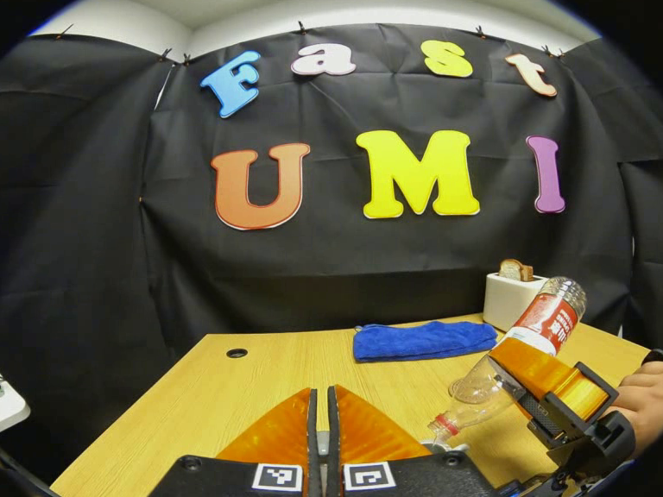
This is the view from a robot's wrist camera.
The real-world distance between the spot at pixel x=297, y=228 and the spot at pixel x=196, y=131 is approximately 54.1 cm.
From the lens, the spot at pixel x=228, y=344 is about 64.8 cm away.
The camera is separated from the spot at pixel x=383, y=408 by 36.3 cm.
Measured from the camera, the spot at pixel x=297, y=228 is 75.4 cm away.
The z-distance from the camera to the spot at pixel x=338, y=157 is 76.5 cm.
